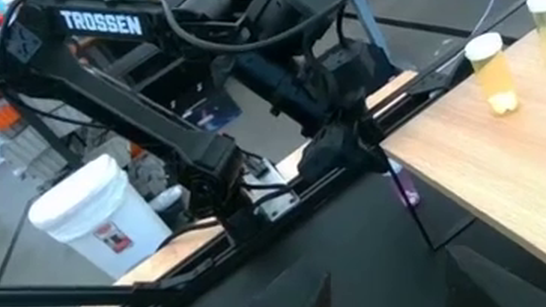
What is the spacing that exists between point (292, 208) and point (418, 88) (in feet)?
0.927

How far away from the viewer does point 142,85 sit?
3.642 meters

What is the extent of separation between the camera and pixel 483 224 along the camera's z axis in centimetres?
48.0

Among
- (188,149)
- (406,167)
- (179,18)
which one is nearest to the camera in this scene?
(406,167)

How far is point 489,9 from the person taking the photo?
2.822 meters

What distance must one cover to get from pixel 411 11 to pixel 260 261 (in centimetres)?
323.8

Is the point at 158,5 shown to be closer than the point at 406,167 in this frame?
No

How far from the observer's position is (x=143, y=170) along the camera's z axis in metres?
2.899

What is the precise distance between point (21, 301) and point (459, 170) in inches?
20.99

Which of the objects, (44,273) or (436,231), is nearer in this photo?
(436,231)

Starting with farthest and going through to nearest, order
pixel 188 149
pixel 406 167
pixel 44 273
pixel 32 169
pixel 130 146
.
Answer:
1. pixel 44 273
2. pixel 130 146
3. pixel 32 169
4. pixel 188 149
5. pixel 406 167

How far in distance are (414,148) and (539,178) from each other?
0.392ft

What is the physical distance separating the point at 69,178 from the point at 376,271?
2155 millimetres

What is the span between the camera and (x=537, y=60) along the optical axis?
1.312 ft

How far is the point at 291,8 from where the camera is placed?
47.1 centimetres

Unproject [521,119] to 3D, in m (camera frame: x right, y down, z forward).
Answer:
(0.189, -0.026, 0.350)

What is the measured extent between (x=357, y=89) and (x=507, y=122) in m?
0.186

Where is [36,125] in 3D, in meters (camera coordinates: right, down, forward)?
(-1.099, -0.125, 2.466)

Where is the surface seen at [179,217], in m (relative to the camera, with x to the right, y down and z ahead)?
(-0.505, 0.360, 2.776)

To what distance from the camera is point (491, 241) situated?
0.458 metres

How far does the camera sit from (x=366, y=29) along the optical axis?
2874 mm

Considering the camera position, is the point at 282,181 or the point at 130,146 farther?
the point at 130,146

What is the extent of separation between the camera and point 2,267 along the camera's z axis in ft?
11.420
